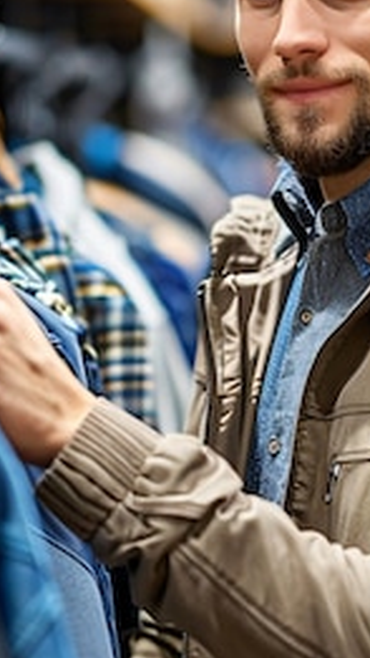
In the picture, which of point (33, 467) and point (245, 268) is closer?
point (33, 467)

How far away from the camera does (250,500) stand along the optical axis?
1373 millimetres

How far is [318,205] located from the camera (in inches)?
73.9

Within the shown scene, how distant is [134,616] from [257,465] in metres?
0.26

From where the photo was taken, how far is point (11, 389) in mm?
1256

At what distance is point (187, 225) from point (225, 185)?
150 cm

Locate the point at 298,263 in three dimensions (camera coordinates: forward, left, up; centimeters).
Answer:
(191, -12, 7)

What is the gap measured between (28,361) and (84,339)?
63 centimetres

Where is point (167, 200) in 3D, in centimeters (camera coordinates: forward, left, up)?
(382, 4, 26)

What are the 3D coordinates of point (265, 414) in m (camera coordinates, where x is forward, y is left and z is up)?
(1.81, -0.08, -0.08)

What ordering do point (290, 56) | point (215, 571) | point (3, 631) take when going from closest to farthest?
point (3, 631) < point (215, 571) < point (290, 56)

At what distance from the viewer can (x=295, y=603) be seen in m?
1.37

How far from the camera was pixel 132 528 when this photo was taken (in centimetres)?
131

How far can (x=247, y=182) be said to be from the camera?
5.81 metres

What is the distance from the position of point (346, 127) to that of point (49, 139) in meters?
1.84

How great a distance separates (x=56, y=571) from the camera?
4.59ft

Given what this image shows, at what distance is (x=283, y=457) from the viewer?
174cm

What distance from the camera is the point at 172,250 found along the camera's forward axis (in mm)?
3287

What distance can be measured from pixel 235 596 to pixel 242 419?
482mm

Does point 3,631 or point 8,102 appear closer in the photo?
point 3,631

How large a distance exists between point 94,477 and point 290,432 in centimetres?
45

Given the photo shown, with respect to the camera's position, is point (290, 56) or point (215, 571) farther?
point (290, 56)

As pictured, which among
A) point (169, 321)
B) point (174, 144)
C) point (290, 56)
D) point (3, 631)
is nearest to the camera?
point (3, 631)
